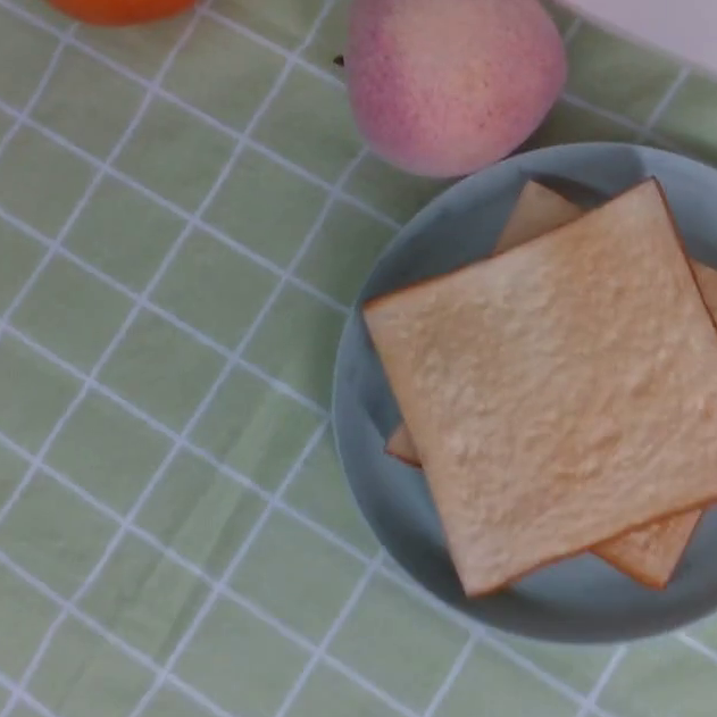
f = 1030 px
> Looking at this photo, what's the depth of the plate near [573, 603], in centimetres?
Roughly 37.6 centimetres
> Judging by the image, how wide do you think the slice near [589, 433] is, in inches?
Roughly 4.4 inches
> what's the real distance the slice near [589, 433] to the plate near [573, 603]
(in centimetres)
Roughly 6.7 centimetres
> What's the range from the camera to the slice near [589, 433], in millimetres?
Roughly 352 millimetres
